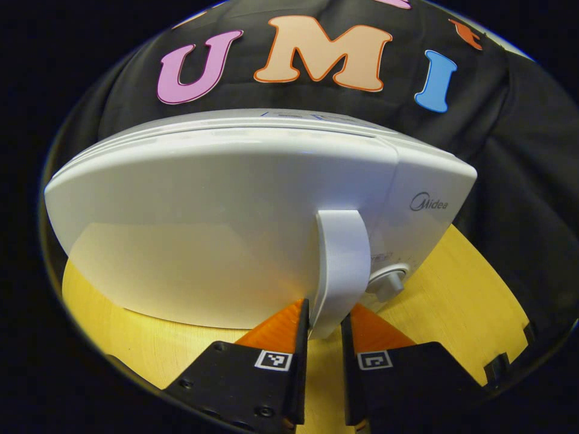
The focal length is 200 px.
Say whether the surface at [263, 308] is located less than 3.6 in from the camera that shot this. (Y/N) N
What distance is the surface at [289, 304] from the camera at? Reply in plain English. The surface at [289, 304] has a depth from the camera of 5.4 in.
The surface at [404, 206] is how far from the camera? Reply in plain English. The z-distance from the camera to the surface at [404, 206] is 3.3 in.
